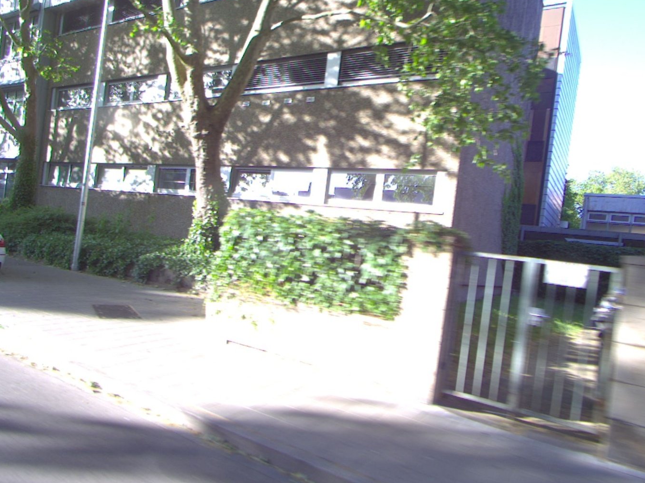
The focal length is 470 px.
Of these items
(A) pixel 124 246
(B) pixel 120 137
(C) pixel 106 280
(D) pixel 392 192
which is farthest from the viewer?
(B) pixel 120 137

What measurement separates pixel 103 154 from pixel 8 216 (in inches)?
262

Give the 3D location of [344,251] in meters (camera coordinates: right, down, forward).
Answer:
(0.25, 0.12, 5.53)

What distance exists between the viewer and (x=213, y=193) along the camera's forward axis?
40.6 feet

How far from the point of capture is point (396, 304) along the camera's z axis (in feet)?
16.0

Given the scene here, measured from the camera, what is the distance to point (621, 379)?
3.80m

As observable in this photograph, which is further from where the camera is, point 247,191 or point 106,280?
point 247,191

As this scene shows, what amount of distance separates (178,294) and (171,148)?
1094 centimetres

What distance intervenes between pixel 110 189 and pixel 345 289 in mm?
19925

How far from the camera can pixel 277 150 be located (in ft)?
55.1

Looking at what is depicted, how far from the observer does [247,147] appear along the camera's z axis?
17537 millimetres

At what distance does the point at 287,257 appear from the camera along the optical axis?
569cm

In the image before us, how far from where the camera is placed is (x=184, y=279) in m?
11.0

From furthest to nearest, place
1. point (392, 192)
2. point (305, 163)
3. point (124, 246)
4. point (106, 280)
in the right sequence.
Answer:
point (392, 192) → point (305, 163) → point (124, 246) → point (106, 280)

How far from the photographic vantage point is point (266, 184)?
20362 millimetres

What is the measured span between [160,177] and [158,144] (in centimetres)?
137

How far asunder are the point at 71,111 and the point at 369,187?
16058mm

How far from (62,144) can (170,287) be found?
17.2 meters

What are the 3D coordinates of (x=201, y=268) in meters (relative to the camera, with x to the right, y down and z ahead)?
(-2.75, 0.59, 10.73)

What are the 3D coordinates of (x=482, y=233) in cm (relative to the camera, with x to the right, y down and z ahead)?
(553, -25, 1625)

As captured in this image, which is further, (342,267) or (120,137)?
(120,137)

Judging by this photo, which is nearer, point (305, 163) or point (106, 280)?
point (106, 280)

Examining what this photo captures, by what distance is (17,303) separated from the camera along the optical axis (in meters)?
7.76
